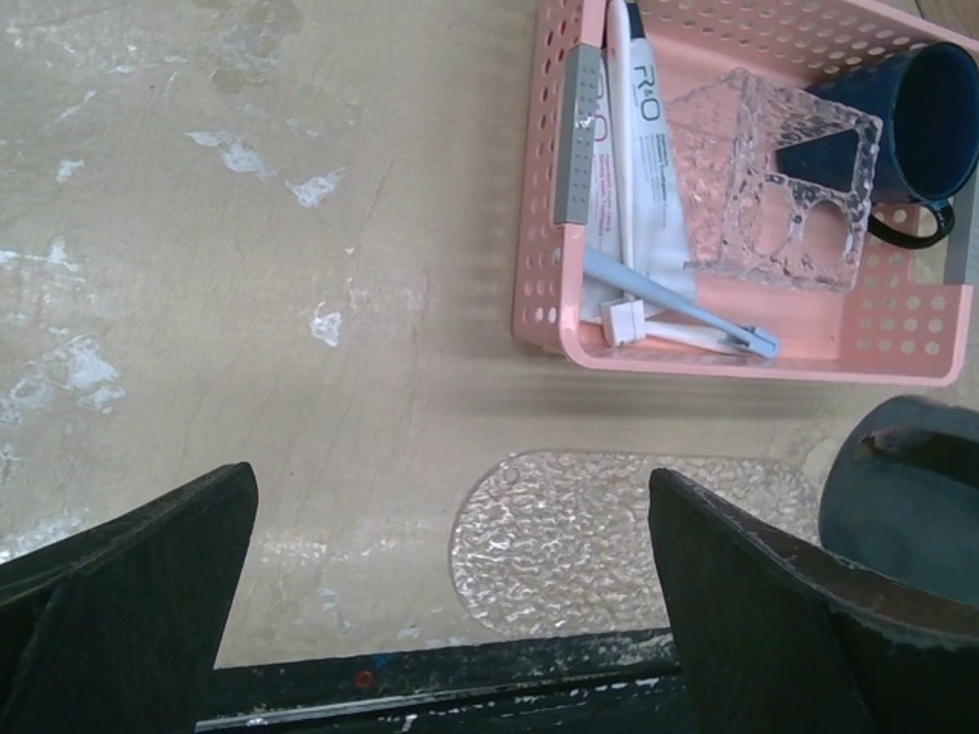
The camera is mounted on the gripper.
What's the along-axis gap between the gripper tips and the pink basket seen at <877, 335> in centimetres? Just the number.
25

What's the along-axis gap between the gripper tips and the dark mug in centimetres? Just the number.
32

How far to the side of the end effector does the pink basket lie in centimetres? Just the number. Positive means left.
-29

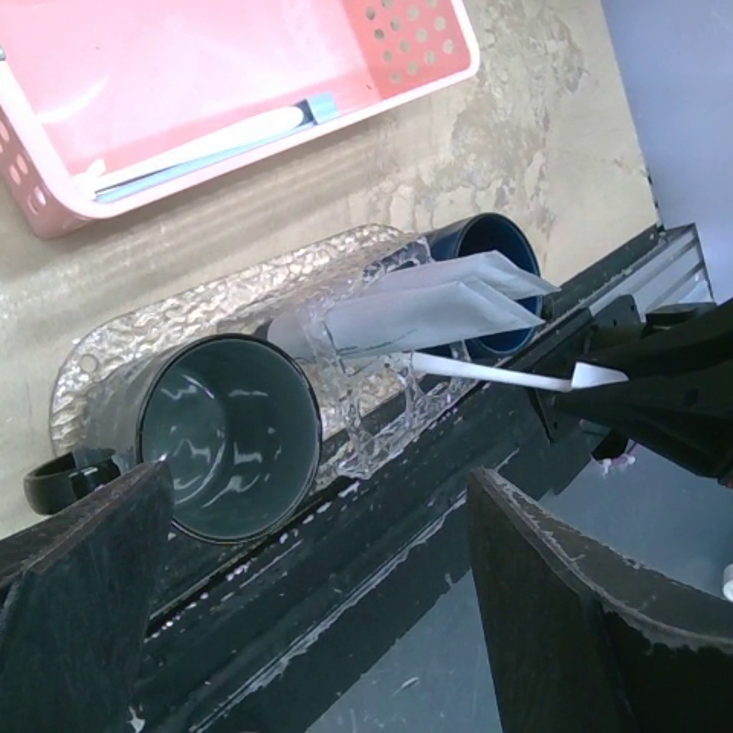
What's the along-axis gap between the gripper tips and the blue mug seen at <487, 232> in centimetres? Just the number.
27

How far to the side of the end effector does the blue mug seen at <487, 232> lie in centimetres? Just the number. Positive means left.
-10

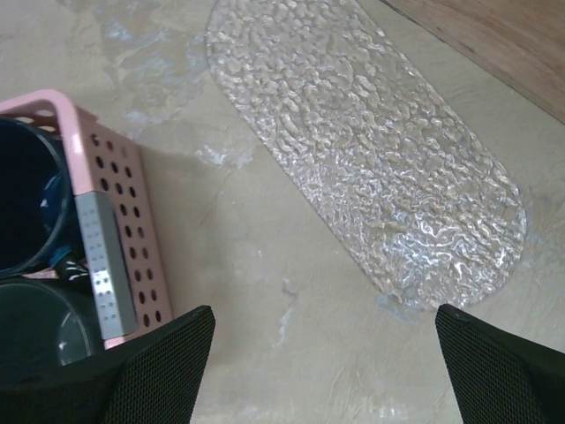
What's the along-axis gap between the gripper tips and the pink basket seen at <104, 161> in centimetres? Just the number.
11

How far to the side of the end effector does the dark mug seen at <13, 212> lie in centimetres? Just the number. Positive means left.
21

